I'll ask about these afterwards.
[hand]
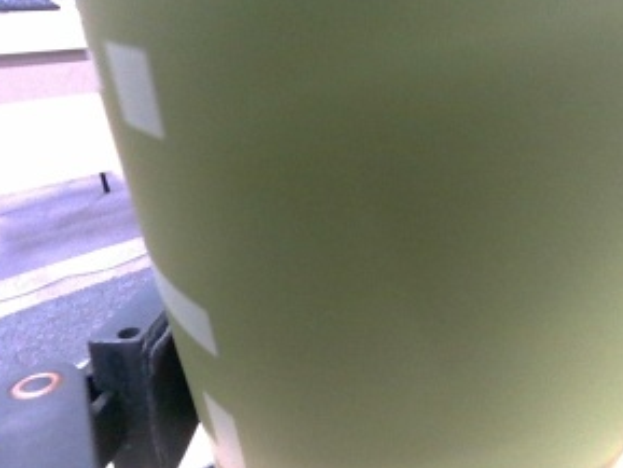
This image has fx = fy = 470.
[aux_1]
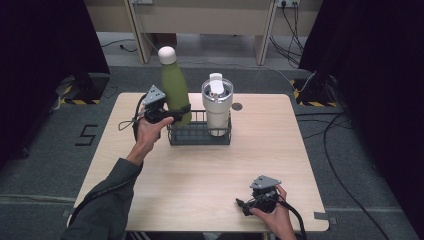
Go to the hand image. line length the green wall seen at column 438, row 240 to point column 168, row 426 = 0.06 m
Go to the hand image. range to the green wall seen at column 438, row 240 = 0.04 m
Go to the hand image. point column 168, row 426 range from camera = 0.08 m
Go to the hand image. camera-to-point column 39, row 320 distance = 1.45 m
